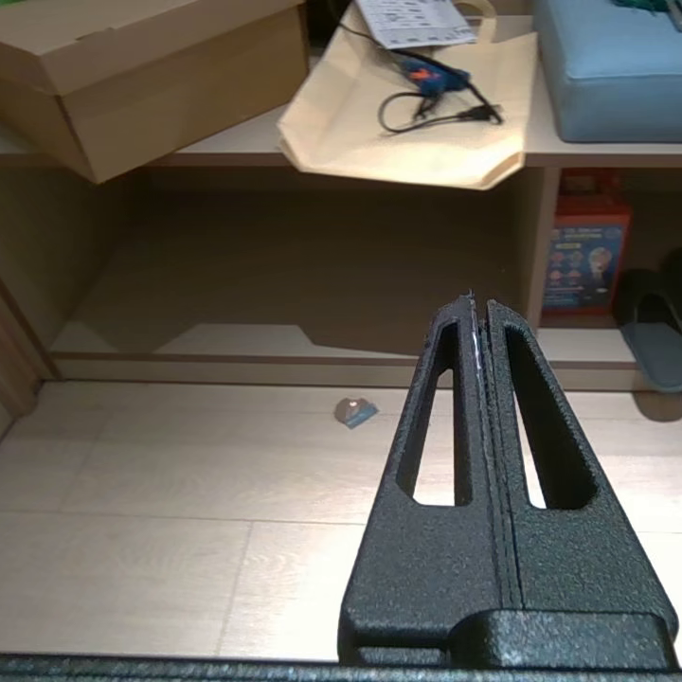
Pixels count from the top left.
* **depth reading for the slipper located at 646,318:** 100.9 centimeters
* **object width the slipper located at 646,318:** 9.0 centimeters
